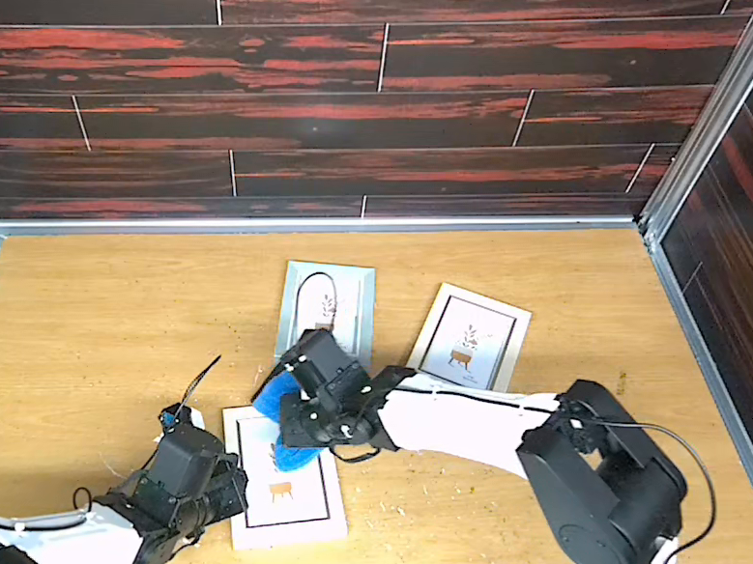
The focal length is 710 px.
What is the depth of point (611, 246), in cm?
120.7
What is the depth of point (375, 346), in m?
1.062
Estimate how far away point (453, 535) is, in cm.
89.1
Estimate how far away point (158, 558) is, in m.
0.686
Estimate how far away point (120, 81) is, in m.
1.022
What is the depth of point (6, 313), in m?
1.125
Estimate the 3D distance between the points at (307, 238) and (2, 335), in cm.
51.8
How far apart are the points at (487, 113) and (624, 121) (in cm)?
21.7
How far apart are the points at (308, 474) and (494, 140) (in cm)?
59.4
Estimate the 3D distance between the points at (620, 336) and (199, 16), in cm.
77.9
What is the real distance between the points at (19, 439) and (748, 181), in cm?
109.5
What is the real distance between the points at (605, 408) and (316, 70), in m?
0.651
